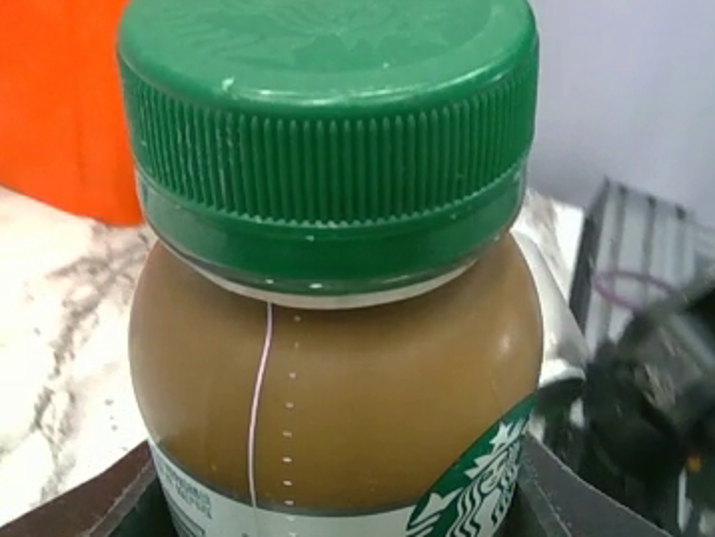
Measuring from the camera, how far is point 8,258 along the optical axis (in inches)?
21.97

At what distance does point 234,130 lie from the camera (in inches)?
2.48

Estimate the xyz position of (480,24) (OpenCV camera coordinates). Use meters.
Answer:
(0.011, -0.022, 0.071)

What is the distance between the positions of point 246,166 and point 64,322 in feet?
1.65

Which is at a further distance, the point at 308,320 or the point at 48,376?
the point at 48,376

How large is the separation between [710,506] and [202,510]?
52.4cm

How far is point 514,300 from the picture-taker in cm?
8.6

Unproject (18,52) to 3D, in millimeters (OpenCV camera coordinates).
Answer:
(-213, -135, 510)

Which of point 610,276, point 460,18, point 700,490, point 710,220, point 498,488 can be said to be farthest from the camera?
point 710,220

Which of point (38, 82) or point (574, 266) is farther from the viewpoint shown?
point (574, 266)

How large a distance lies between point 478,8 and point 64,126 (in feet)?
1.69

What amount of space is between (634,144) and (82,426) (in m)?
0.53

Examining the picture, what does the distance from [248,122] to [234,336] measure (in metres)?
0.02

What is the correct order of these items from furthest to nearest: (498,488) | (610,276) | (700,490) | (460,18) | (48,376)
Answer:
(610,276), (700,490), (48,376), (498,488), (460,18)

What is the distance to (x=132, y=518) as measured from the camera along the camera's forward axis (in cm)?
9.6

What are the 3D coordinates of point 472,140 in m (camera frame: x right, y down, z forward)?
(0.010, -0.011, 0.066)

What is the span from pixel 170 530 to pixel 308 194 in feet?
0.23

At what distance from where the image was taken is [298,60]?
66 millimetres

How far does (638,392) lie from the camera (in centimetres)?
45.5

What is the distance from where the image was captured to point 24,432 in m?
0.47

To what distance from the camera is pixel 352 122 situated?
61 millimetres

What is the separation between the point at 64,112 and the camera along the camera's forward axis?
1.742ft

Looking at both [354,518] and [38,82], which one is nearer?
[354,518]
